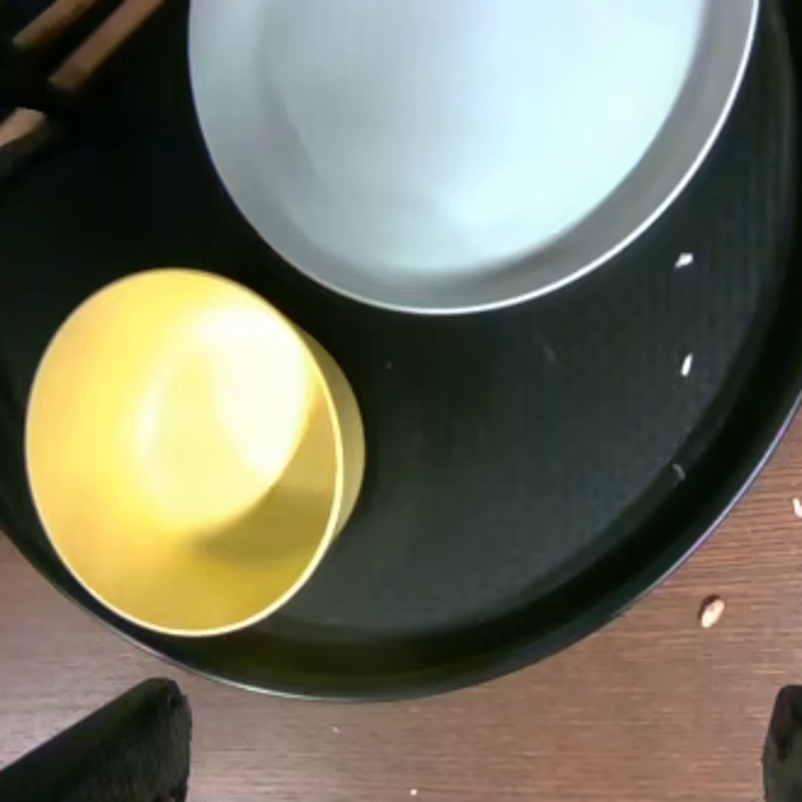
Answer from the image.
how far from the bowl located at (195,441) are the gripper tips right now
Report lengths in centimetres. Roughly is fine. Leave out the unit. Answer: 24
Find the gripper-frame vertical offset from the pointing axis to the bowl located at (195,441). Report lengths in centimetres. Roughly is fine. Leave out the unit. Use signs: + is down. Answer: 6
